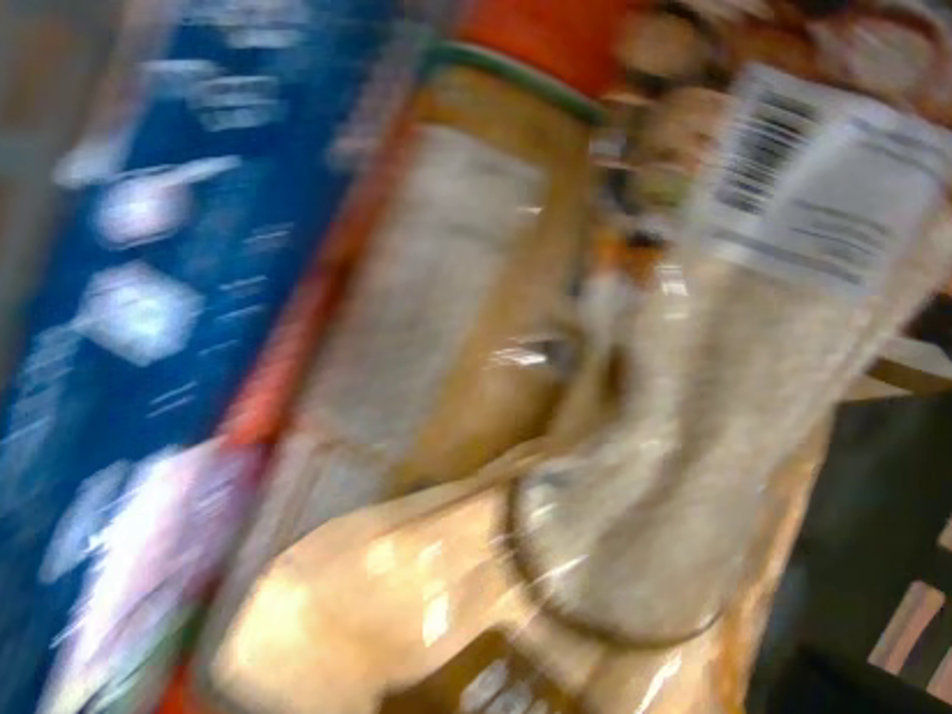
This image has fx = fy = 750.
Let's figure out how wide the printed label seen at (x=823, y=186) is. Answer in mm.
Roughly 46mm.
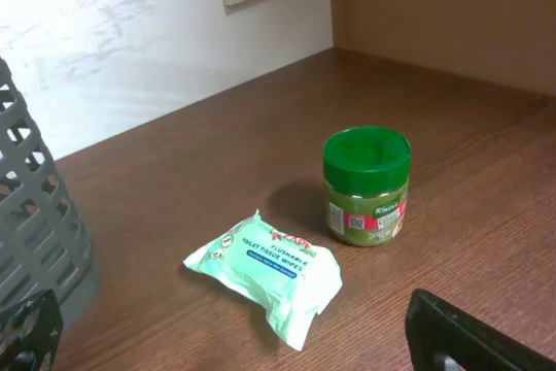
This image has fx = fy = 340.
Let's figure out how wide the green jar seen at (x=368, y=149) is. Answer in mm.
Roughly 62mm.
